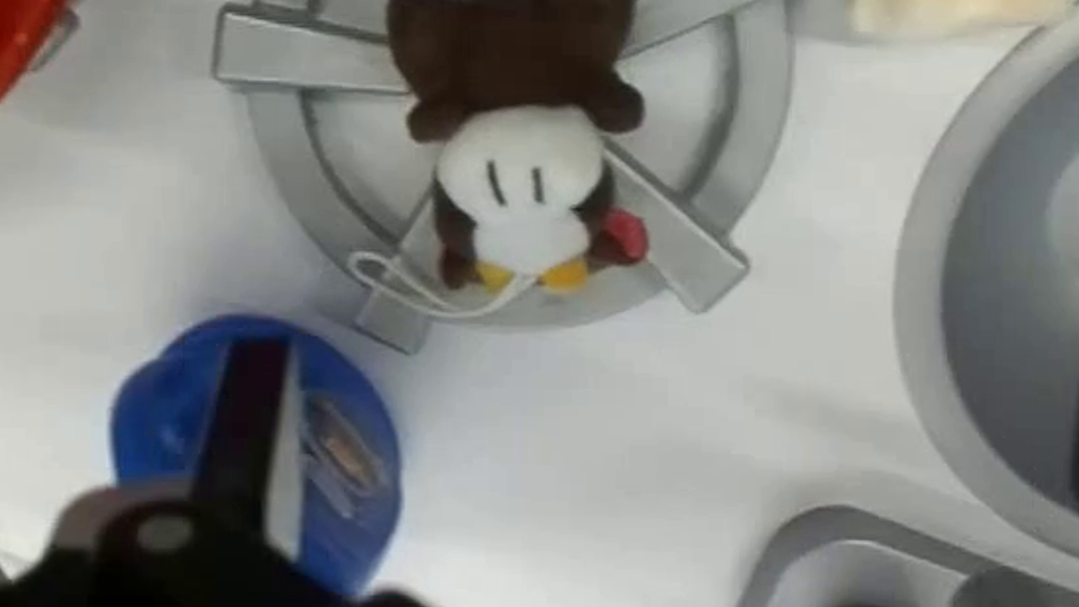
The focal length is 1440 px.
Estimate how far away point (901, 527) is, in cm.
39.9
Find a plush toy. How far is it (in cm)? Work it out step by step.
Position in the image: (502, 54)
Edges: (441, 143), (644, 117)
Size in the image = √((644 − 441)² + (143 − 117)²) = 205 px
True size ≈ 4.6 cm
Distance = focal length × true size / size in the image = 1440 × 4.6 / 205 = 32.3 cm
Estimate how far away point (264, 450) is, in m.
0.131
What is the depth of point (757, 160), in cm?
36.4
